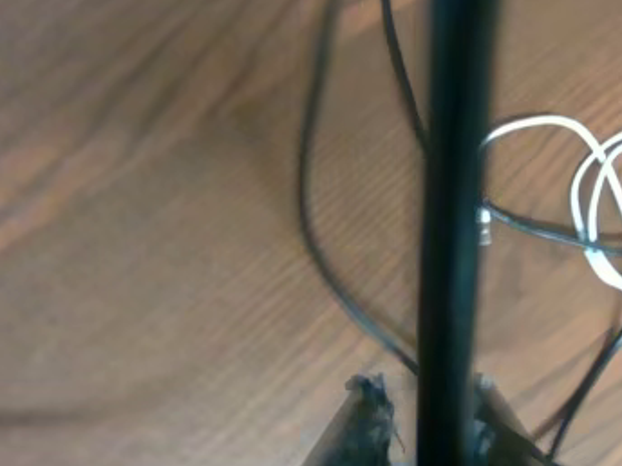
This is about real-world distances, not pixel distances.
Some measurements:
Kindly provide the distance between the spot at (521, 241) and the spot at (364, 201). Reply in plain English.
Best guess: 4 in.

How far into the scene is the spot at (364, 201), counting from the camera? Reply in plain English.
Roughly 13 in from the viewpoint.

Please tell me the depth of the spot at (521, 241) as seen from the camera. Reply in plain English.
I'd estimate 13 in.

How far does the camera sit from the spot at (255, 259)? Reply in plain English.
12 in.

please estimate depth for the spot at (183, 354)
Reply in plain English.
Close to 12 in.

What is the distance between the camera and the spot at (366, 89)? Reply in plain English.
About 13 in from the camera.

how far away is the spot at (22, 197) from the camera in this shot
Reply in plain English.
I'd estimate 12 in.

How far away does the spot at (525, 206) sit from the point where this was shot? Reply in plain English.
Around 13 in.

